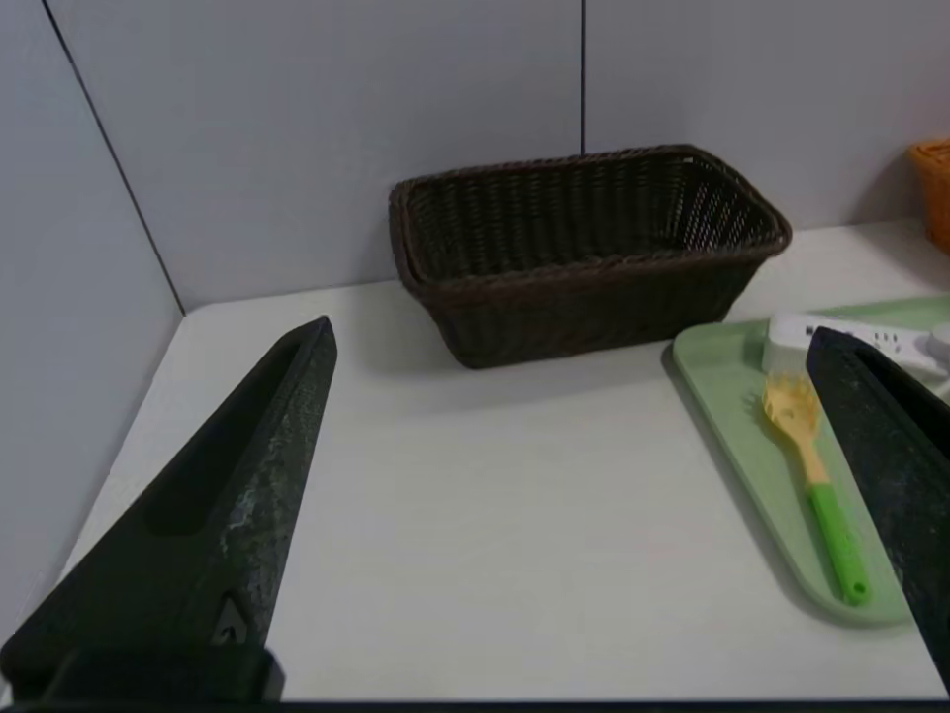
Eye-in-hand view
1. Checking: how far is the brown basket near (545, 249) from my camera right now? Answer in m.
The distance from the camera to the brown basket near (545, 249) is 0.61 metres.
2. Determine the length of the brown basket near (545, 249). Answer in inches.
End to end, the brown basket near (545, 249) spans about 11 inches.
